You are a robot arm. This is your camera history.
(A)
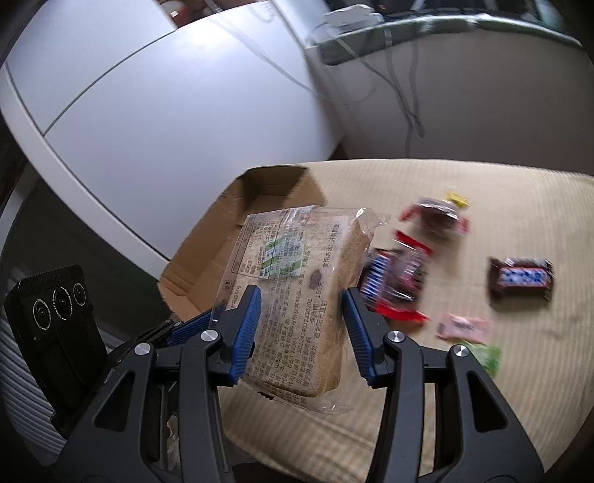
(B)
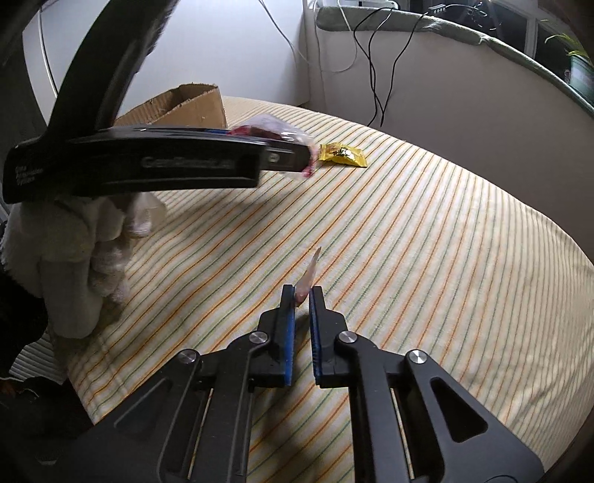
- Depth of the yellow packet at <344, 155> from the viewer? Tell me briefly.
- Approximately 8.1 inches.
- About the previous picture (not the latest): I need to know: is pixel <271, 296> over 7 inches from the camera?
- No.
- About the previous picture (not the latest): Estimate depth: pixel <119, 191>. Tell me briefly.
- Depth: 10.9 inches.
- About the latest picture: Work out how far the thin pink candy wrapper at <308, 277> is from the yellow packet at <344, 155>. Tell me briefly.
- approx 5.1 inches
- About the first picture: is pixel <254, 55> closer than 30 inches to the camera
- Yes.
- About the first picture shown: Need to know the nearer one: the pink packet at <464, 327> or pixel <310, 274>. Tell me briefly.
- It's pixel <310, 274>.
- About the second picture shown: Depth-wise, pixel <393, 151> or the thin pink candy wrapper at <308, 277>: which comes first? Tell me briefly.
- The thin pink candy wrapper at <308, 277> is the nearer one.
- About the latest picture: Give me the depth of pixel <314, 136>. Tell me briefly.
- Maybe 9.7 inches.
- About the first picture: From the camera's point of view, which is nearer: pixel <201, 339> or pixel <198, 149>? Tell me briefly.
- Pixel <201, 339>, I think.
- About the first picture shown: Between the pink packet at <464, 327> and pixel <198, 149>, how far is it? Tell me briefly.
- Around 18.2 inches.
